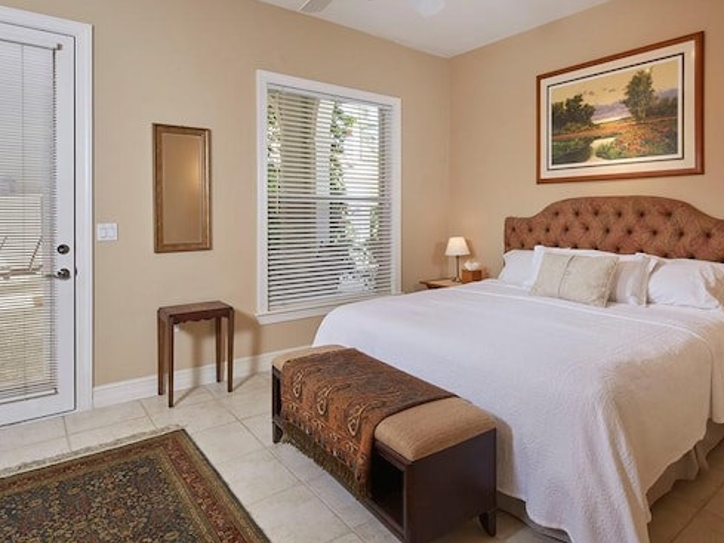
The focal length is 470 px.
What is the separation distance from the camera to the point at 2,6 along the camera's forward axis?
112 inches

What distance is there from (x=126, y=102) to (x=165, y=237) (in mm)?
916

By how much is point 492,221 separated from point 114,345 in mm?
3319

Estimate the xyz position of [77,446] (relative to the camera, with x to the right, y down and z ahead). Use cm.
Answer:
(-154, 95, 276)

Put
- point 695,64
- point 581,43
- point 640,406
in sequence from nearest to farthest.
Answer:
point 640,406 < point 695,64 < point 581,43

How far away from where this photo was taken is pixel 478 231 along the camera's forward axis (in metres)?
4.69

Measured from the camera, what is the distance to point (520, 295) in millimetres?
3274

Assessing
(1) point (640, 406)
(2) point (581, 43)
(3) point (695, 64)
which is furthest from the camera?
(2) point (581, 43)

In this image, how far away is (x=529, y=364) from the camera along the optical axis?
1.84m

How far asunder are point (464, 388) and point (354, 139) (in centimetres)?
291

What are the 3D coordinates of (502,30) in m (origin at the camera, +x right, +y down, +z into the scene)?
(1.27, -2.17, 4.06)

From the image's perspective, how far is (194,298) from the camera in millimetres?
3592

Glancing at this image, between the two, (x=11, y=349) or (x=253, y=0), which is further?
(x=253, y=0)

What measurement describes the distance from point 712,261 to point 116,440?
384 cm

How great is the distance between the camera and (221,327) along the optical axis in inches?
145

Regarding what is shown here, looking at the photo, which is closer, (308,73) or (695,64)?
(695,64)

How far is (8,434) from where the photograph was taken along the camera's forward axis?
2939 millimetres

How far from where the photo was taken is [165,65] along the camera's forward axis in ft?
10.9

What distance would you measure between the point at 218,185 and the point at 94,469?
6.54 ft

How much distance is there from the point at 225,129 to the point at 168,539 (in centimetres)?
271

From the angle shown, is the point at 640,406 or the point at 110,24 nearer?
the point at 640,406

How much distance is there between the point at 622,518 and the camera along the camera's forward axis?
151cm

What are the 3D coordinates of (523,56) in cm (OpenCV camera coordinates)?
(147, -195, 410)
